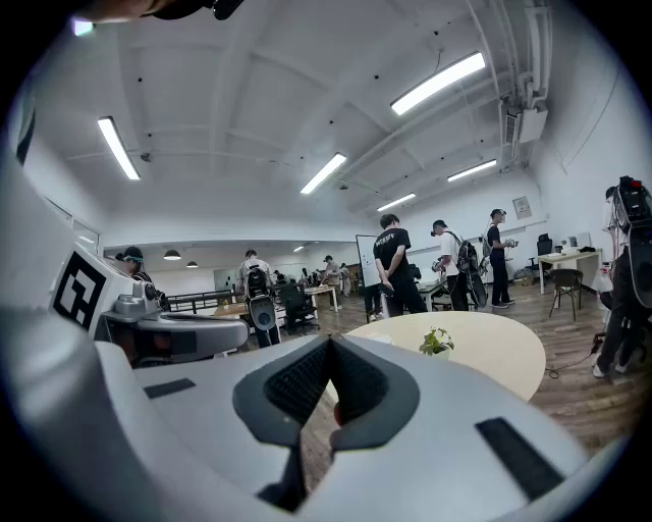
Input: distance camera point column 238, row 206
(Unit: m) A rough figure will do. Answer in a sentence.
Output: Point column 238, row 206 lies at roughly 2.98 m from the camera.
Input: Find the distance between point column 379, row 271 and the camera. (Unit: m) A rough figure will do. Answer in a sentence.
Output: The estimated depth of point column 379, row 271 from the camera is 1.63 m.
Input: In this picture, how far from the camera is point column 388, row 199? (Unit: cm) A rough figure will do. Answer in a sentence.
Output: In camera coordinates, point column 388, row 199 has a depth of 440 cm.
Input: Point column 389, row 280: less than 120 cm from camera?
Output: no
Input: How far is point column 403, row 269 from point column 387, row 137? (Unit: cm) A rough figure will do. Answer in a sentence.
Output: In the real scene, point column 403, row 269 and point column 387, row 137 are separated by 241 cm, point to point.
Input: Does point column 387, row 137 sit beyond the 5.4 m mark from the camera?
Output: no
